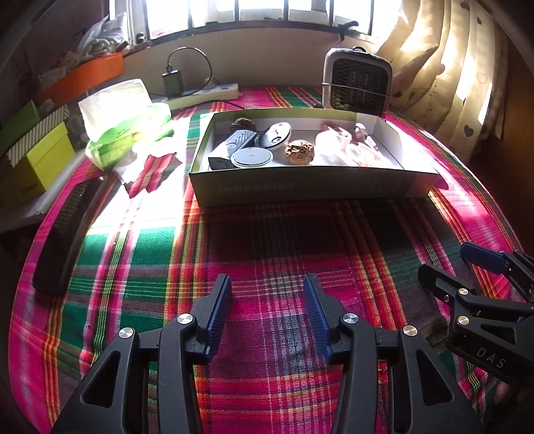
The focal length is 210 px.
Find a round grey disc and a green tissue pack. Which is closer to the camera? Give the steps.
Round grey disc: pixel (252, 158), depth ≈ 17.2 cm
Green tissue pack: pixel (127, 124), depth ≈ 23.6 cm
Compare the depths: 17.2 < 23.6
Closer to the camera: round grey disc
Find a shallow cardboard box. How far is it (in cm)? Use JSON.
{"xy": [310, 189], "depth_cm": 16.3}
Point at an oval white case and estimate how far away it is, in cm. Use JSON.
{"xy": [275, 134], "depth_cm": 22.0}
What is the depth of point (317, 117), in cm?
24.9
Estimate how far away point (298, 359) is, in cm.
9.7
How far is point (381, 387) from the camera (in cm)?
7.9
